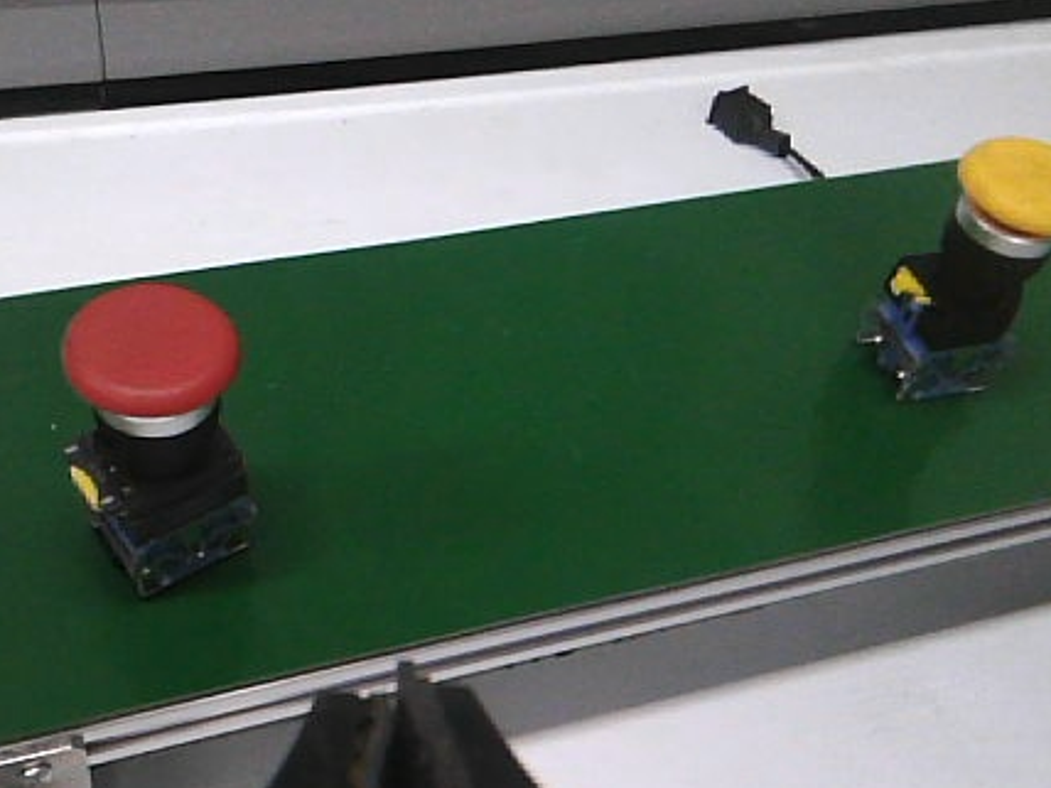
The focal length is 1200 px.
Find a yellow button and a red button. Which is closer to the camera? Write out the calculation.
Yellow button: at (1027, 185), depth ≈ 32.6 cm
Red button: at (148, 349), depth ≈ 26.1 cm
Depths: 26.1 < 32.6
Closer to the camera: red button
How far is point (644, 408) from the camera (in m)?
0.36
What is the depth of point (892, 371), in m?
0.37
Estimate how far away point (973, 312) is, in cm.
35.3
